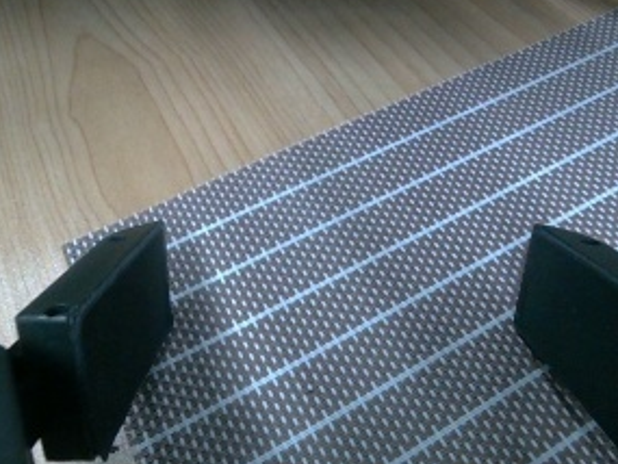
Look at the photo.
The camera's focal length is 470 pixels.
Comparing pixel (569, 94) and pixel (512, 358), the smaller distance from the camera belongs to pixel (512, 358).
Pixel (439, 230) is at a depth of 11 centimeters.
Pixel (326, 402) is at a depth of 10 centimeters.
